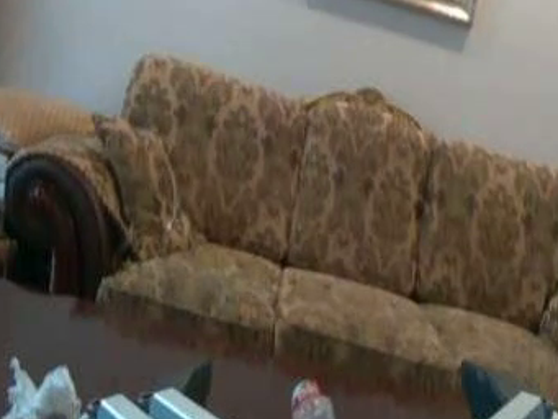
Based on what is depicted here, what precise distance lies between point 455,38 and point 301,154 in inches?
33.22

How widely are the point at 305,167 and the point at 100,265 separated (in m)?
0.866

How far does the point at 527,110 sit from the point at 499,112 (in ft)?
0.424

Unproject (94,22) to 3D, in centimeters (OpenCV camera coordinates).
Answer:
(-81.2, -62.4, 237.5)

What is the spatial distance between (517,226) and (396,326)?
2.550 feet

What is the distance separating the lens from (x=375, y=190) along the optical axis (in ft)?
6.894

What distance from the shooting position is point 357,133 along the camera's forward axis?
212.4 cm

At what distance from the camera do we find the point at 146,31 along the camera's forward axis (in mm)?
2371

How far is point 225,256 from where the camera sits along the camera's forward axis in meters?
1.892

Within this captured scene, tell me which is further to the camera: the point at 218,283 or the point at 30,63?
the point at 30,63

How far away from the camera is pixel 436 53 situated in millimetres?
2344

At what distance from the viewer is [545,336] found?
6.579ft

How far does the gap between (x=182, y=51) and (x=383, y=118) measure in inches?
36.04

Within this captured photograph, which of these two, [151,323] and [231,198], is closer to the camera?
[151,323]

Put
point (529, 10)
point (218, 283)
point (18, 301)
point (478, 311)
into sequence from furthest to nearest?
point (529, 10)
point (478, 311)
point (218, 283)
point (18, 301)

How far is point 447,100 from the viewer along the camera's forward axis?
2.358 metres

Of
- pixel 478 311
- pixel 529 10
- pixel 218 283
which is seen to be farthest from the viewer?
pixel 529 10

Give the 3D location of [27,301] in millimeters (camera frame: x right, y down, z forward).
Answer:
(-509, 140, 1107)

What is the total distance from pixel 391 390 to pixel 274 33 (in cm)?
155.5

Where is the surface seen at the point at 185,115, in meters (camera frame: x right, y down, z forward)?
(-0.362, -0.281, 2.102)

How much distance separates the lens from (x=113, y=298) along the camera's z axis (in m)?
1.516

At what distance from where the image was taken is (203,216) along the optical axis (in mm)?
2062

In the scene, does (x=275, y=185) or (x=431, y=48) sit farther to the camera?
(x=431, y=48)
